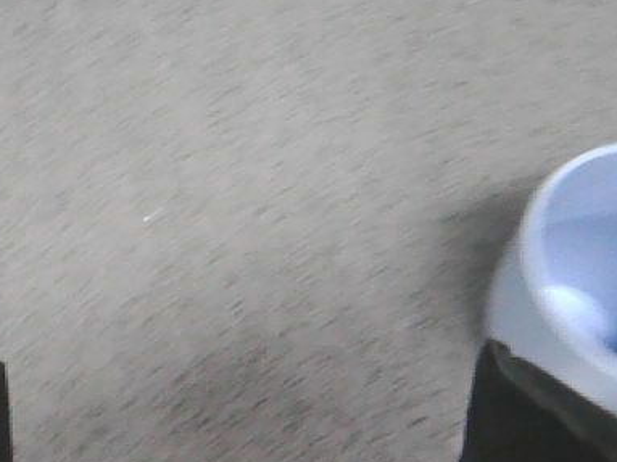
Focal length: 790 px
[request] Using depth, how far is the spot at pixel (140, 377) from the spot at pixel (434, 353)?
[reply] Approx. 4.9 inches.
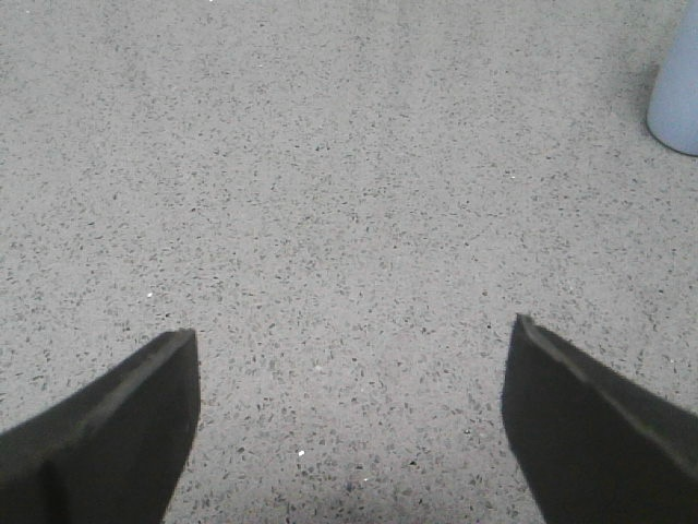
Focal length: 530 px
[request] Using depth, how far is the spot at pixel (10, 314) from the spot at pixel (331, 489)?
[reply] Approx. 7.2 inches.
